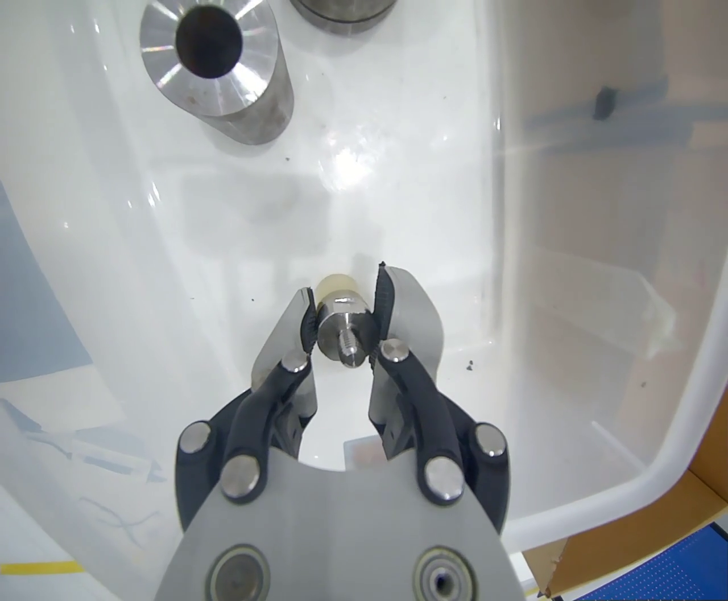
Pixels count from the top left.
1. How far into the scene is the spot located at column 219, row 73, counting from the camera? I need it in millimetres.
75
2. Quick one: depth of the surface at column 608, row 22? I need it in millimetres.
69
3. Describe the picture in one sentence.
A two-fingered gripper holds a small metal part with a threaded tip above a pale plastic bin that also contains larger metal cylinders.
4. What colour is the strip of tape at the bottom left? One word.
Yellow
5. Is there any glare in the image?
Yes, bright light reflects off the shiny bottom of the bin.
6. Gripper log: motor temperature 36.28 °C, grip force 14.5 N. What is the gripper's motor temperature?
The gripper's motor temperature is 36.28 °C.
